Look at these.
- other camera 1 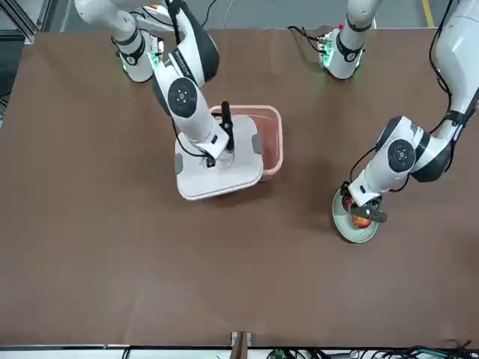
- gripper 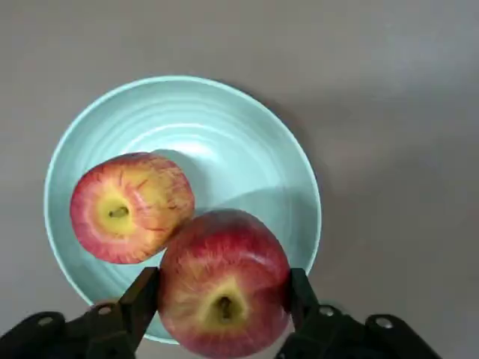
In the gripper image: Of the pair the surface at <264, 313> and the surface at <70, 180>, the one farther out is the surface at <70, 180>.
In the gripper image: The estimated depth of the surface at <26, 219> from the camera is 0.240 meters.
